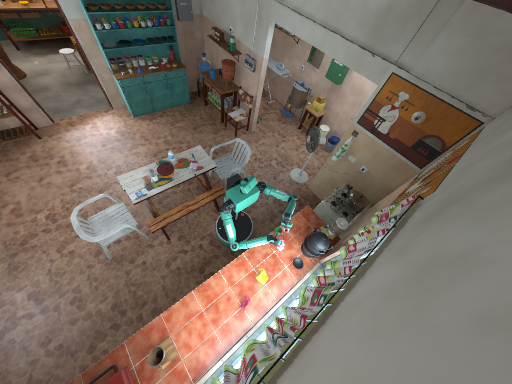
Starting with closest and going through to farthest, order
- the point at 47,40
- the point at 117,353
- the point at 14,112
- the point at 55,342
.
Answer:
the point at 117,353 → the point at 55,342 → the point at 14,112 → the point at 47,40

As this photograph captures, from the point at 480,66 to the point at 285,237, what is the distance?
229.4cm

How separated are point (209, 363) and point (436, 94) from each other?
3190mm

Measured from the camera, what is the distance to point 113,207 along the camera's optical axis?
8.505ft

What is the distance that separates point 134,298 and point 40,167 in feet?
9.439

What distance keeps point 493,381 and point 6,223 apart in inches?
178.59

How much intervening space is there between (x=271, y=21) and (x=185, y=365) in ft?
14.094

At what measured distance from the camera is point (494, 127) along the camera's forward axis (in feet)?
4.454

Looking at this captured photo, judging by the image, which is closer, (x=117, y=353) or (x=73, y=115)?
(x=117, y=353)

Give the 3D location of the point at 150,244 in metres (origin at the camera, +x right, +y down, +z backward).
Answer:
(-1.579, 0.786, -2.802)

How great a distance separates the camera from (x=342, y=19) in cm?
215.7

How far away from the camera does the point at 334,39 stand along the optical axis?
2.283m

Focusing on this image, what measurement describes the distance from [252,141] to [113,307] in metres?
3.727

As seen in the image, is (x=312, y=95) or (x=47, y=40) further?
(x=47, y=40)

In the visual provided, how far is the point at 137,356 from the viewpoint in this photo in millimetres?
1489

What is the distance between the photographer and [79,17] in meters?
2.990

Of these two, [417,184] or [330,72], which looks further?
[330,72]

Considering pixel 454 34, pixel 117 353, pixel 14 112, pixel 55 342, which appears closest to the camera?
pixel 117 353

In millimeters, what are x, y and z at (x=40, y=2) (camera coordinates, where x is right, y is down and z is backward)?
(-5460, -4801, -4745)

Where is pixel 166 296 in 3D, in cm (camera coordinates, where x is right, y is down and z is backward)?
(-118.6, 138.5, -248.2)

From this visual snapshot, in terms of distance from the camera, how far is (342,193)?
2793mm

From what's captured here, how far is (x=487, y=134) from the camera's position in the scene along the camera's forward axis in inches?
52.49

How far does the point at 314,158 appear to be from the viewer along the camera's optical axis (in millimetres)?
4388
